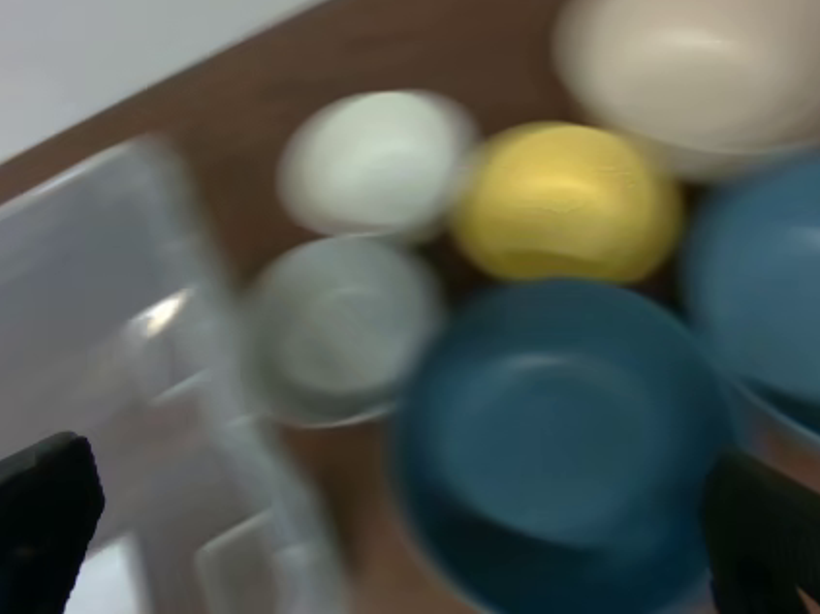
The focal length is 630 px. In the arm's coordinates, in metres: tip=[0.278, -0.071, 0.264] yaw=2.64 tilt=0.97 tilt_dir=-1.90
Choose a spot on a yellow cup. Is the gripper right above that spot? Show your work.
Yellow cup: pixel (570, 210)
Going straight down, the gripper lands at: (518, 585)
Error right in the image ≈ 0.055 m
Error up in the image ≈ 0.223 m
Image right, in the arm's axes = (cos(yaw), sin(yaw)) = (cos(2.64), sin(2.64)) = (-0.877, 0.481)
Image up, in the arm's axes = (-sin(yaw), cos(yaw)) = (-0.481, -0.877)
Move = error right · image right + error up · image up = 0.055 · (-0.877, 0.481) + 0.223 · (-0.481, -0.877) = (-0.155, -0.169) m
Goal = tip + move = (0.278, -0.071) + (-0.155, -0.169) = (0.123, -0.240) m
Length of the move = √((-0.155)² + (-0.169)²) = 0.229 m
Lined up (within 0.02 m)? 0.229 ≥ 0.02, so no
